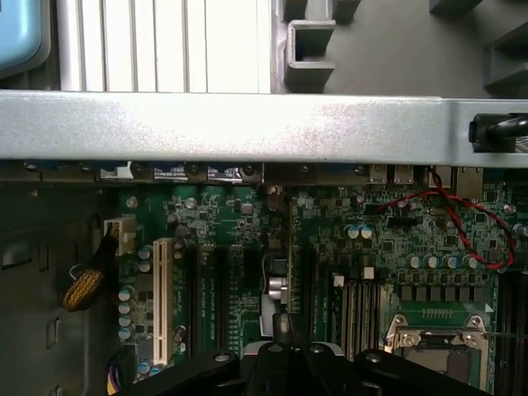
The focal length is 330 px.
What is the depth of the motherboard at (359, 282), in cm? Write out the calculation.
Real span ≈ 27.4 cm
Endpoints: (119, 274), (499, 287)
Span in the image = sqrt((499 - 119)^2 + (287 - 274)^2) = 380 px
Distance from the camera = focal length * real span / span in the image = 330 * 27.4 / 380 = 23.8 cm
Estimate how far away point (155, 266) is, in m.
0.22
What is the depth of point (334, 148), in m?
0.08
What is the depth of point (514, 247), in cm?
23.1
